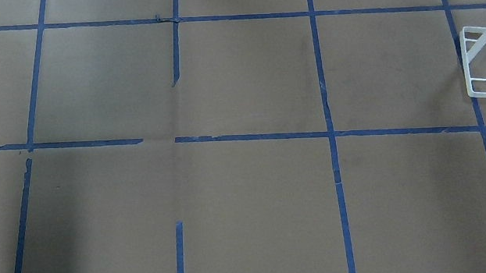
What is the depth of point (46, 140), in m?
0.90
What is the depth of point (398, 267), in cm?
78.0
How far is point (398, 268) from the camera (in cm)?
77.9
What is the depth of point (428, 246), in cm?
79.6
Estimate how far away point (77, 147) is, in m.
0.89
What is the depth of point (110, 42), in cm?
97.1
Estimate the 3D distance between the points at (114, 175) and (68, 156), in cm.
8.2
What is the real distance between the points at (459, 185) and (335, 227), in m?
0.20
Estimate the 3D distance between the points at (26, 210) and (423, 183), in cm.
61.2
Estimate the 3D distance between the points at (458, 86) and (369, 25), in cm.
17.8
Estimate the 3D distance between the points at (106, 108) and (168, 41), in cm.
16.7
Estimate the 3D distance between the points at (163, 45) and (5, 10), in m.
0.31
